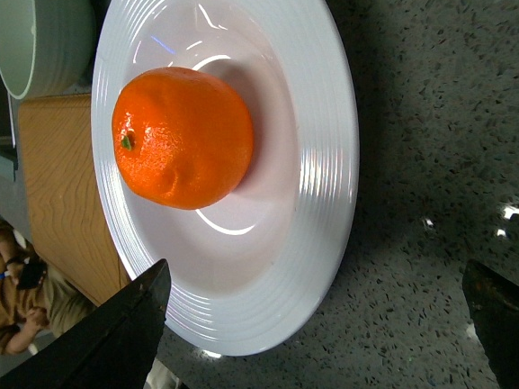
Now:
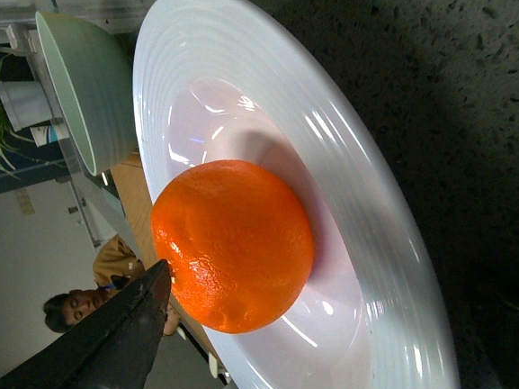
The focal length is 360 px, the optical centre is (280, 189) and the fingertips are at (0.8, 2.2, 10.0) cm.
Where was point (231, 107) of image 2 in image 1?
[221, 25]
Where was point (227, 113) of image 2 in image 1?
[214, 29]
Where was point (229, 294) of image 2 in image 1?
[188, 151]
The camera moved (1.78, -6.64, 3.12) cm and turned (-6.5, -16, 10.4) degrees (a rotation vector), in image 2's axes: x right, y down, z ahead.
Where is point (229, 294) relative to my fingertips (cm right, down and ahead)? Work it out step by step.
Same point in image 1: (188, 151)
Lens distortion: small
Without the rotation = (188, 151) rotated by (6.5, 16, -10.4) degrees = (280, 119)
Shift in y = 119 - 294 = -175 px
Pixels from centre = 119 - 189 = -70 px
Depth = (focal length * move down - pixels from centre * move ahead) / shift = (360 * (-6.64) - (-70) * 3.12) / (-175) = (-2390.4 - (-218.4)) / (-175) = -2172 / (-175) = 12.4 cm
Right of the camera = (x - centre x) * depth / focal length = (229 - 280) * 12.4 / 360 = -1.8 cm
Down from the camera = (y - centre y) * depth / focal length = (294 - 189) * 12.4 / 360 = 3.6 cm
From the fingertips = (right, down, depth) - fingertips = (-1.8, 3.6, 12.4) - (0.8, 2.2, 10.0) = (-2.6, 1.4, 2.4) cm
Would the fingertips close on that exact spot? no
